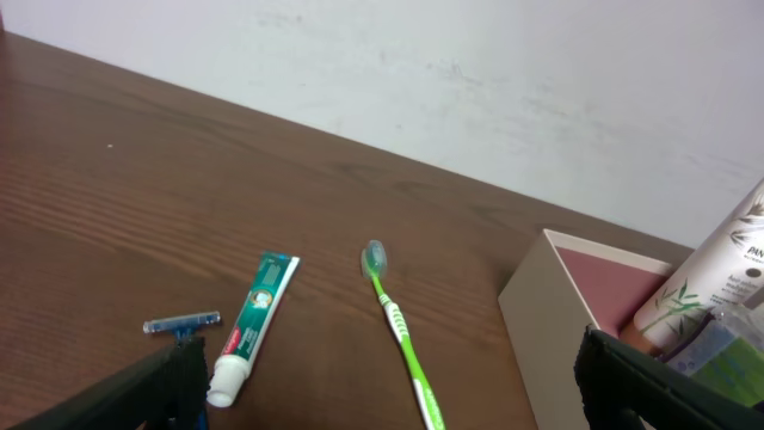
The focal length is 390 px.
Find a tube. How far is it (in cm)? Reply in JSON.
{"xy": [277, 268], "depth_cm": 32.4}
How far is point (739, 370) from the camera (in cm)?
28.9
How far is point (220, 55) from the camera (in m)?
0.56
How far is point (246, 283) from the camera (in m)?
0.31
